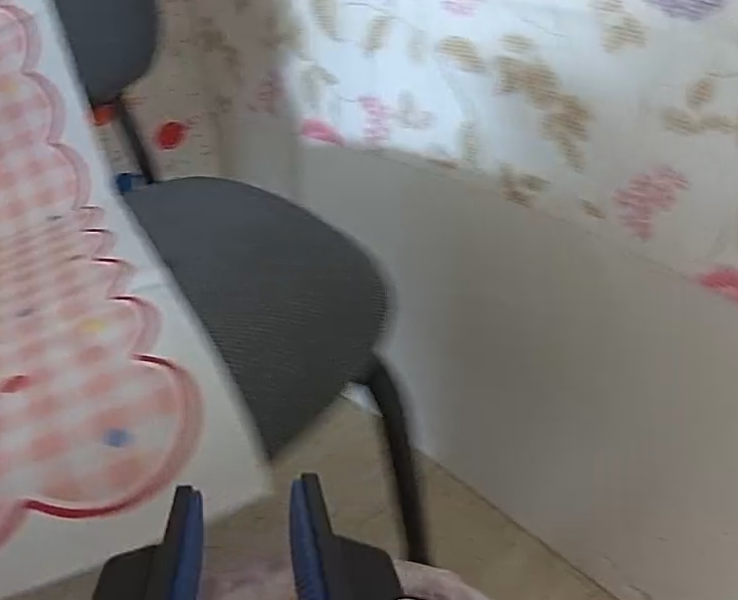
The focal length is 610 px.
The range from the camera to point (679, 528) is 52.2 cm.
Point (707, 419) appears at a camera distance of 46.4 cm.
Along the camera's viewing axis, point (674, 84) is 38.1 cm out.
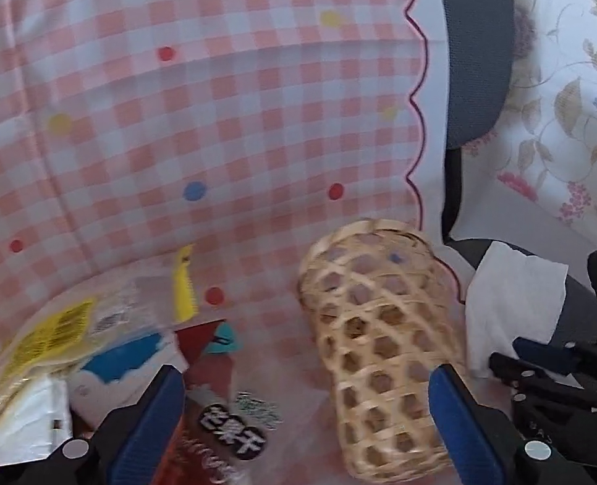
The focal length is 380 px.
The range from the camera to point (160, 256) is 26.2 cm.
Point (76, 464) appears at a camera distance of 5.8 cm.
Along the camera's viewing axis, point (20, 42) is 14.8 cm out.
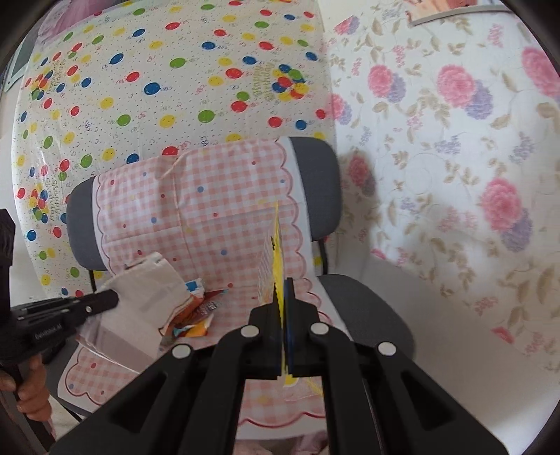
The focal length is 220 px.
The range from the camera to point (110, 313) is 14.5 cm.
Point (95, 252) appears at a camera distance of 45.0 cm.
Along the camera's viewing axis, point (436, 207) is 42.4 cm out.
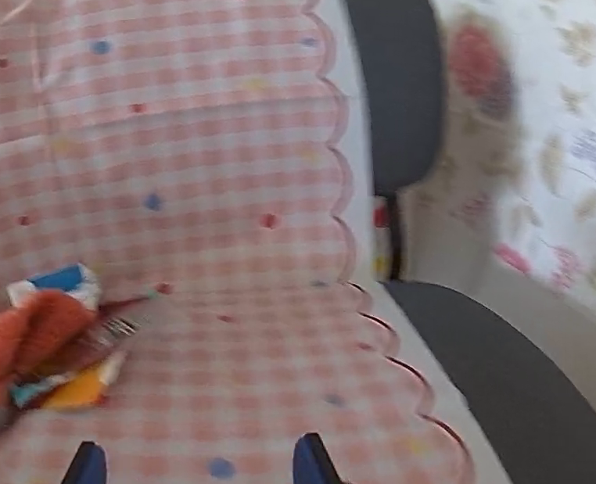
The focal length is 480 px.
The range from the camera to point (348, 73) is 46.1 cm.
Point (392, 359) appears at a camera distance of 36.2 cm.
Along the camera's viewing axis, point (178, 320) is 40.4 cm out.
